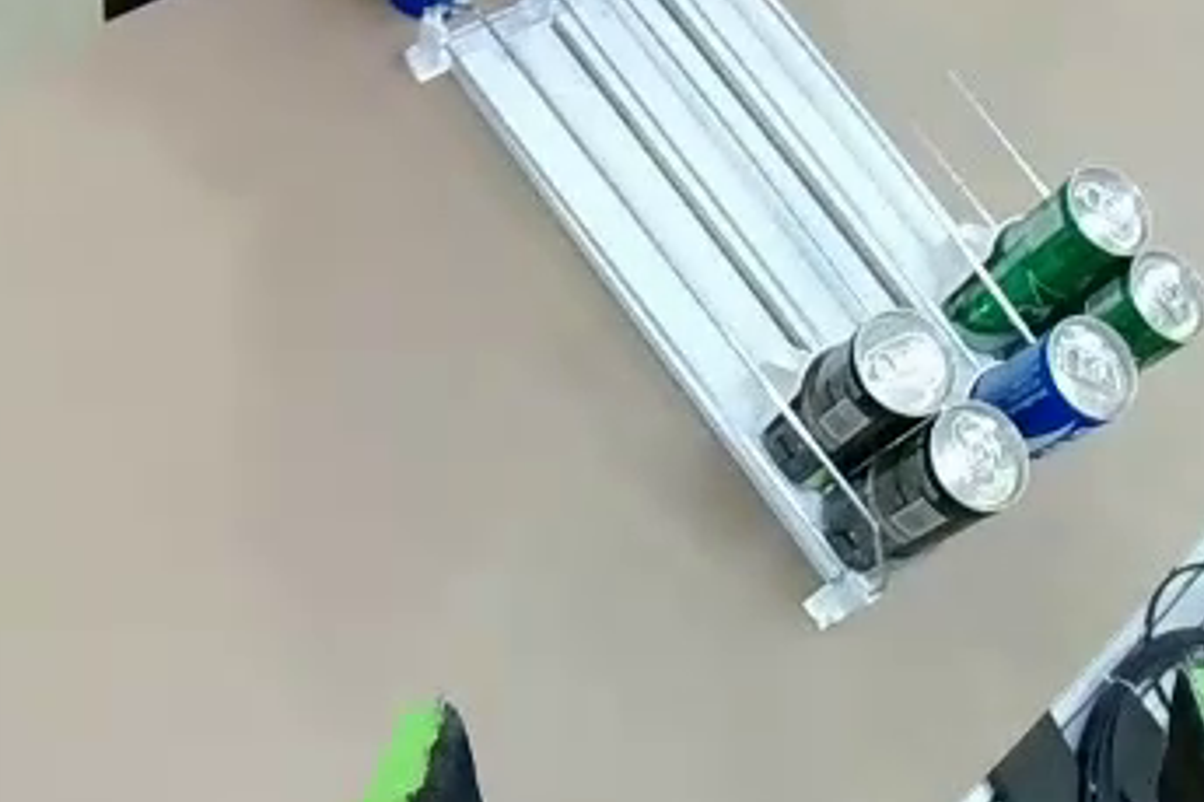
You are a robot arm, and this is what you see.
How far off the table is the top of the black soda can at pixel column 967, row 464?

Approximately 125 millimeters.

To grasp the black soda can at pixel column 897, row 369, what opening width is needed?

Approximately 49 millimeters.

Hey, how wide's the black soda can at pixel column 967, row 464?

Approximately 47 millimeters.

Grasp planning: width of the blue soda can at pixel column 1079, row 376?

Approximately 64 millimeters.

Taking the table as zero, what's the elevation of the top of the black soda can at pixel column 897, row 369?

Approximately 126 millimeters.

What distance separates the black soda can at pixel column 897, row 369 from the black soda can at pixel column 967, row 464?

Approximately 52 millimeters.

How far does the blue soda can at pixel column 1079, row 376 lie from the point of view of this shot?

Approximately 573 millimeters.

